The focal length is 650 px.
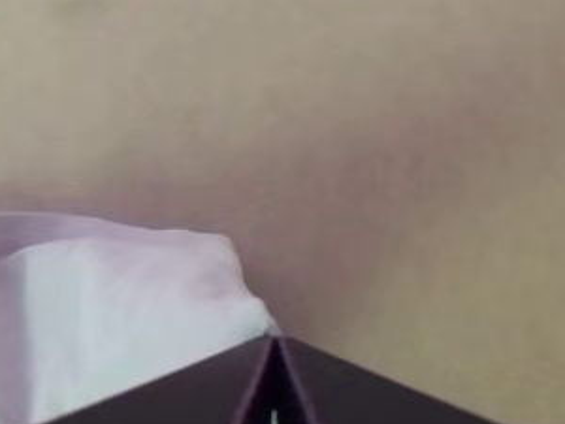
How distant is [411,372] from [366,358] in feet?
0.07

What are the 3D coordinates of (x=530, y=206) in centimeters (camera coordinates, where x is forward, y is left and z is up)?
(30.0, -12.1, 0.2)

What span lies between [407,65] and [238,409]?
292 millimetres

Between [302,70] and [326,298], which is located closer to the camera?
[326,298]

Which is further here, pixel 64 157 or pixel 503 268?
pixel 64 157

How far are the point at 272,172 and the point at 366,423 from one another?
255 mm

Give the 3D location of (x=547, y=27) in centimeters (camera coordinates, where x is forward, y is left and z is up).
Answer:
(34.0, -15.3, 10.5)

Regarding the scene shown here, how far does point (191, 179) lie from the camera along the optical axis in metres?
0.31

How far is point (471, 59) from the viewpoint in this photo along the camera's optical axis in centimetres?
33.3

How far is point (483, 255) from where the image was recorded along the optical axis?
29.3 cm

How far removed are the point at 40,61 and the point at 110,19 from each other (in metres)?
0.05

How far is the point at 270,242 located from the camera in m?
0.30

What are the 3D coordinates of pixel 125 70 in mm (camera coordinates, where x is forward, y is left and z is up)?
(342, 86, 77)

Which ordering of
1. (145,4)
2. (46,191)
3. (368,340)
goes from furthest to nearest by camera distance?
(145,4)
(46,191)
(368,340)

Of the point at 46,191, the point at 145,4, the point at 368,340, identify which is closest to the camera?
the point at 368,340

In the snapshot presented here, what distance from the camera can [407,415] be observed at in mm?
66

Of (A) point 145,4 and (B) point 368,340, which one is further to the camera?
(A) point 145,4

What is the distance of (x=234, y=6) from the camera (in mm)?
355

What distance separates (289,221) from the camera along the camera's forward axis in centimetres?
30.4

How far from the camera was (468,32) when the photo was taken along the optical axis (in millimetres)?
340

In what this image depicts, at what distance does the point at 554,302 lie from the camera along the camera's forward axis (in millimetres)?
282

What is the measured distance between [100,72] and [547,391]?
0.921ft

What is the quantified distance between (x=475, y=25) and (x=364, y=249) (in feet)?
0.49
